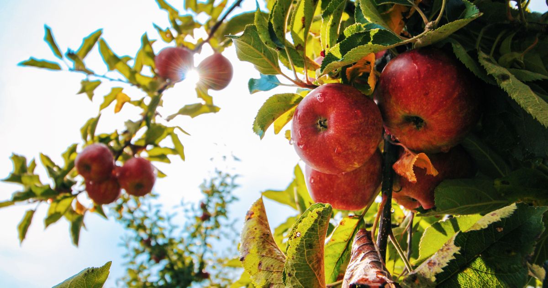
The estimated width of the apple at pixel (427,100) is 80mm.
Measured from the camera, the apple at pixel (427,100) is 331mm away.
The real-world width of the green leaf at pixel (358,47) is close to 41mm.
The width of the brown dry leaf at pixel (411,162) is 31mm.
